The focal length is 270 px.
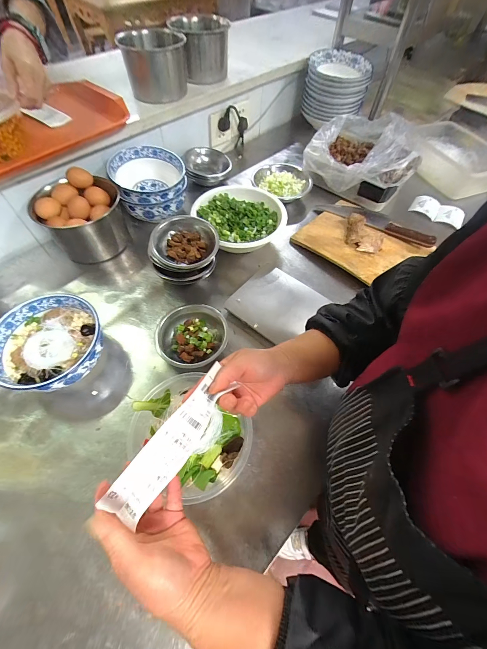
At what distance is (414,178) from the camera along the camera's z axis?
0.799 metres

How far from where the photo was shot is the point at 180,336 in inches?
20.63

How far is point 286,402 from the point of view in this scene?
19.32 inches

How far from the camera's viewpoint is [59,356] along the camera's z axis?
446 millimetres

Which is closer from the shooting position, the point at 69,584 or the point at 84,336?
the point at 69,584

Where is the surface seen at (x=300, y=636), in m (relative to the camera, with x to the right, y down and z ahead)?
(0.042, 0.234, 0.206)

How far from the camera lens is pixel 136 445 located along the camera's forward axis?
399 mm

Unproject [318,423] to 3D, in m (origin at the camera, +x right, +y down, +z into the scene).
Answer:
(0.127, 0.168, 0.467)

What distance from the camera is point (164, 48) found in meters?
0.656

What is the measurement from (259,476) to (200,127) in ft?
2.903

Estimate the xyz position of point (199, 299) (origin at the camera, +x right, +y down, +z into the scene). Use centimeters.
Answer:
(-9.6, -5.4, 59.7)

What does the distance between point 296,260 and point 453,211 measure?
482 mm

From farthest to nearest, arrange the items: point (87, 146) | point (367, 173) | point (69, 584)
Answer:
point (367, 173), point (87, 146), point (69, 584)

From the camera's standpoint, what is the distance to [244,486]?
1.362ft

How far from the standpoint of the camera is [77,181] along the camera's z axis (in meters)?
0.611

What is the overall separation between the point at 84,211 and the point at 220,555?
0.680 m

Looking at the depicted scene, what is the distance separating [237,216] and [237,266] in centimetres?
13.6

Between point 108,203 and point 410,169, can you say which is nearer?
point 108,203

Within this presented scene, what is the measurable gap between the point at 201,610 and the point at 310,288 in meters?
0.520

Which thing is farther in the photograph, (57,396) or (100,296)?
(100,296)

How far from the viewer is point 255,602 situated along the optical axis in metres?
0.232

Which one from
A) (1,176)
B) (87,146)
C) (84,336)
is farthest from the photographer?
(87,146)

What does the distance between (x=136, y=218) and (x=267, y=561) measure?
732 mm
